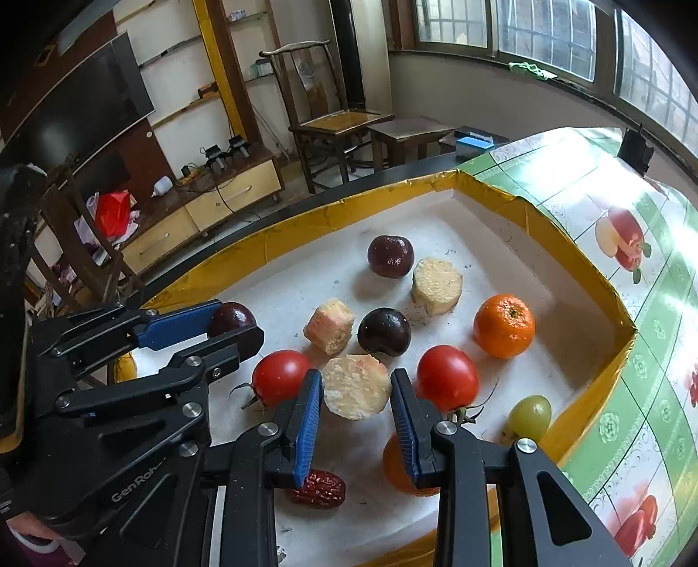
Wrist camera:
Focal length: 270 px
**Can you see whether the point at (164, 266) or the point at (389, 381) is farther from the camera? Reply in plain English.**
The point at (164, 266), it's more distant.

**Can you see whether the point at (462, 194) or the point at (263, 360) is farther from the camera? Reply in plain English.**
The point at (462, 194), it's more distant.

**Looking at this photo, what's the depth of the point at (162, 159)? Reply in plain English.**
Approximately 125 cm.

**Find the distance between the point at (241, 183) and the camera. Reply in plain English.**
I'd estimate 135 cm.

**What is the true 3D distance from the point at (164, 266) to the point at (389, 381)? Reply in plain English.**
~185 cm

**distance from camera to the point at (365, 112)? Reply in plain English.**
It's 125 cm away.

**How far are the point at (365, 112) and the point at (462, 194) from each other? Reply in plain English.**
Estimated: 148 cm.

